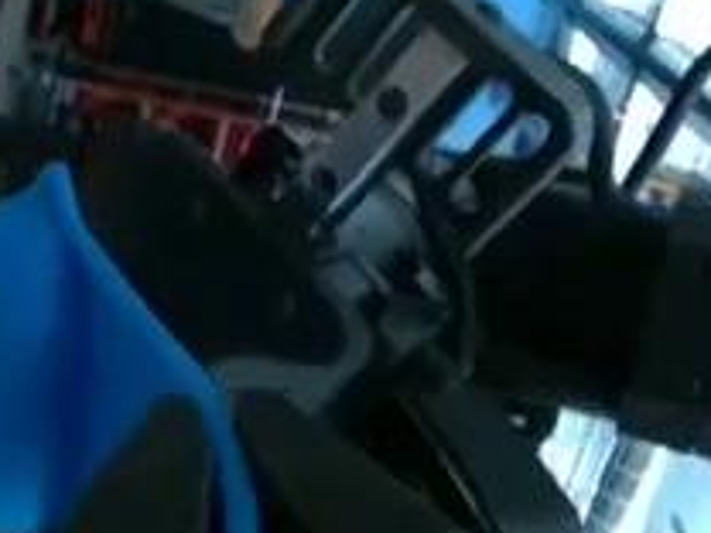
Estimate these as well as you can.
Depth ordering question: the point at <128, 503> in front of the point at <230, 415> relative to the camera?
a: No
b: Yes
b: Yes
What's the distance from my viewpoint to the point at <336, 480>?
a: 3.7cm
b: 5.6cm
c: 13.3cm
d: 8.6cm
d: 8.6cm
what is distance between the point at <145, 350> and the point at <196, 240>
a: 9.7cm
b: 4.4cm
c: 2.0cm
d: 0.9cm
a: 9.7cm
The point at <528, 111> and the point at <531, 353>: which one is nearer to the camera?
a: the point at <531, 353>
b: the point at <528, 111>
b: the point at <528, 111>
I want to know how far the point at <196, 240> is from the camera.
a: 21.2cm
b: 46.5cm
a: 21.2cm
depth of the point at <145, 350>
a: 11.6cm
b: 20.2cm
a: 11.6cm
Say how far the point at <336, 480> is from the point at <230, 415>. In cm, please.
1.7cm
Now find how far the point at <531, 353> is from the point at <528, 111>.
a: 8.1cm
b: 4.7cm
a: 8.1cm
